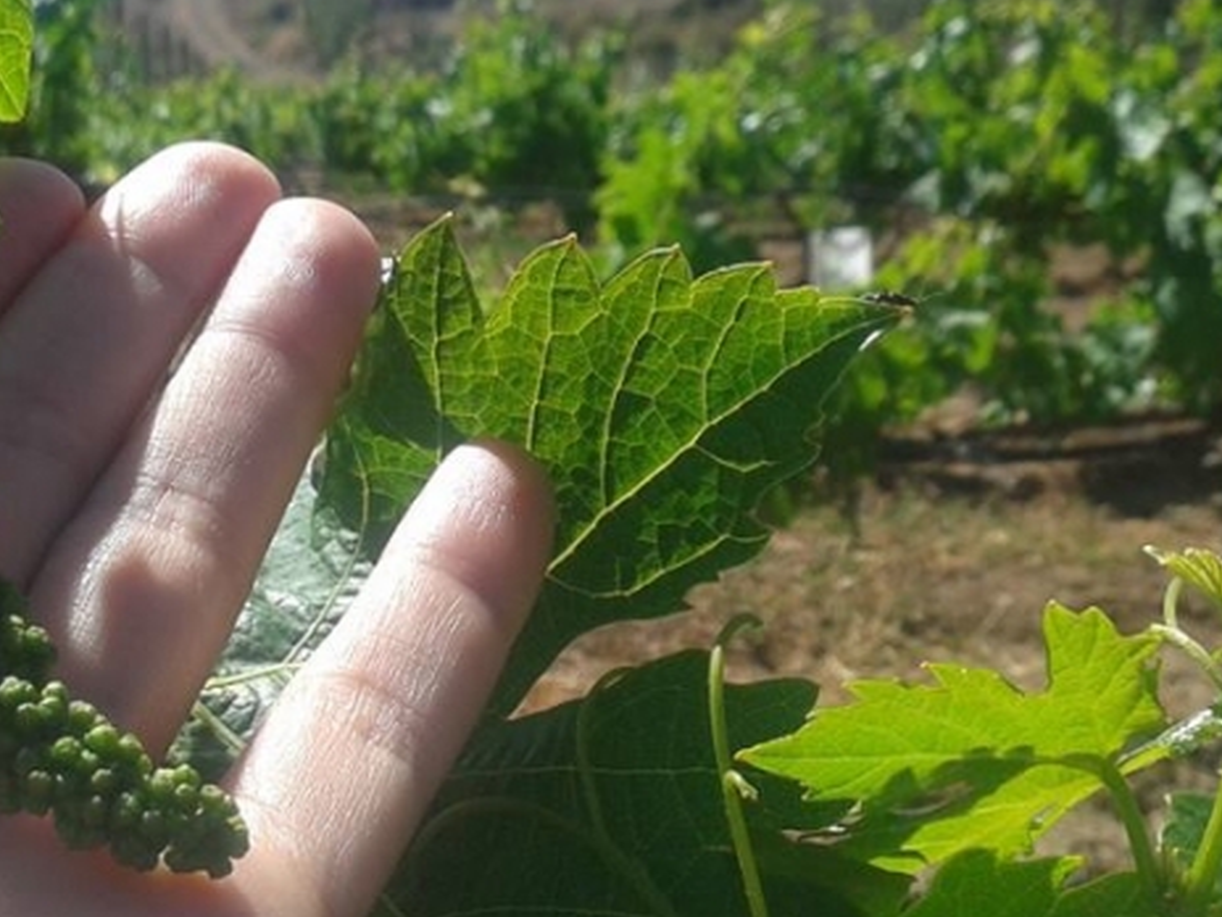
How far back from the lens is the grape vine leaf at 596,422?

Around 0.323 meters

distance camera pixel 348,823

Around 0.299 meters

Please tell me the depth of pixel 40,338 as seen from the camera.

Around 0.337 meters

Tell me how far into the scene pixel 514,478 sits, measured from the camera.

Around 0.319 meters

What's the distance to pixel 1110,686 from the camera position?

Around 0.285 meters

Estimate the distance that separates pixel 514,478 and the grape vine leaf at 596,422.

Around 0.011 meters

